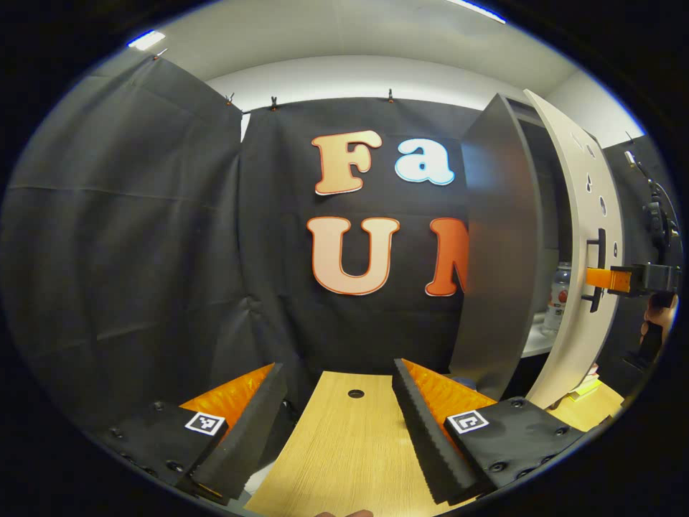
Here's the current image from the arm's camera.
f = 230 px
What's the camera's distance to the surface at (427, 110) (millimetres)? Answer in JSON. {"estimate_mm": 796}
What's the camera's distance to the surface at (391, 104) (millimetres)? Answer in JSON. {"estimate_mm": 812}
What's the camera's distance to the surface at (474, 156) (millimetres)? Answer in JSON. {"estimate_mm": 519}
